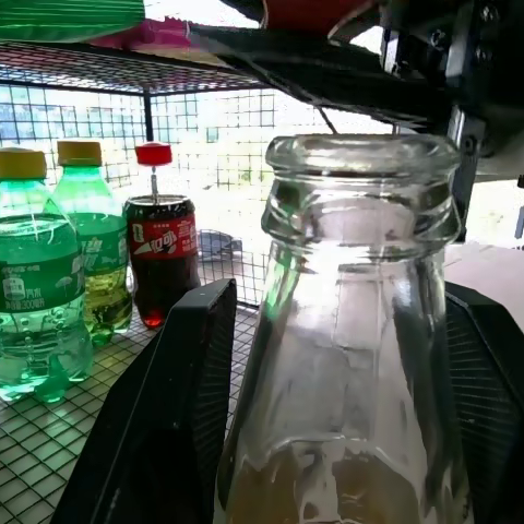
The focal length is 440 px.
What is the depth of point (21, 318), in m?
0.258
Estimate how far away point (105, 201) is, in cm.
33.3
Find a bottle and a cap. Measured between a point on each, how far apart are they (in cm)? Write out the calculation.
Bottle: pixel (28, 266), depth: about 25.1 cm
Cap: pixel (9, 163), depth: about 25.7 cm
Difference across the image: about 6.4 cm
Depth difference = 25.7 - 25.1 = 0.6 cm
Total distance = sqrt(difference across the image^2 + depth difference^2) = sqrt(6.4^2 + 0.6^2) = 6.4 cm
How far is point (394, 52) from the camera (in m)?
0.119
